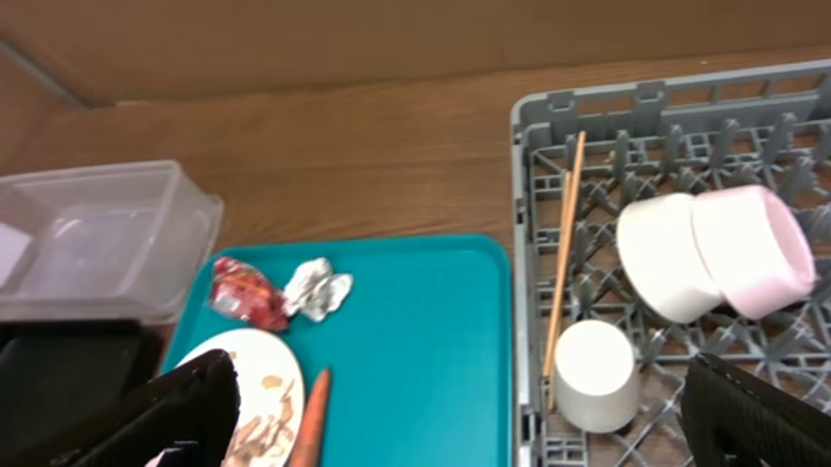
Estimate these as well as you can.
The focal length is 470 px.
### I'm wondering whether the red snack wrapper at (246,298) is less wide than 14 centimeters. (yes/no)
Yes

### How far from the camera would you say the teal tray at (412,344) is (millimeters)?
510

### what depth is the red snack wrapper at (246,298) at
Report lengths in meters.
0.568

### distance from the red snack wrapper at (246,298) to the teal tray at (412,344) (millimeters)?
219

